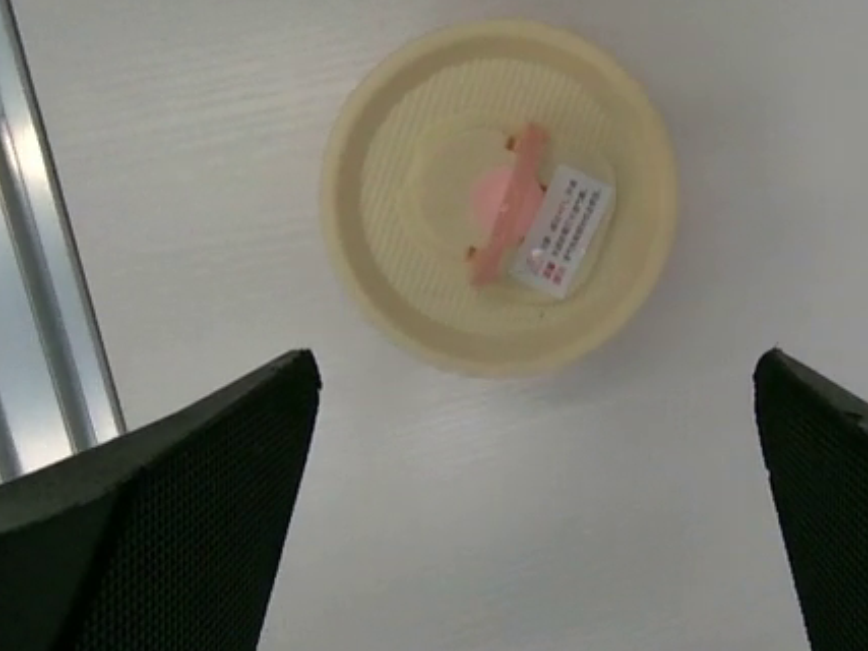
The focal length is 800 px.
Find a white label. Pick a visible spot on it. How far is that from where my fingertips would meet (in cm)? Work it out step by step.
Where the fingertips would meet: pixel (530, 367), depth ≈ 14.9 cm
White label: pixel (547, 261), depth ≈ 26.2 cm
Forward = object depth − fingertip depth = 26.2 − 14.9 = 11.3 cm
Right of the fingertips ≈ 0.3 cm
Down from the fingertips ≈ -1.9 cm
Total distance = √(forward² + right² + down²) = √(11.3² + 0.3² + (-1.9)²) = 11.5 cm
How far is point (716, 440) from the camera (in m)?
0.351
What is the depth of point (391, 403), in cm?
32.9
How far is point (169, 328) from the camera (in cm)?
31.2
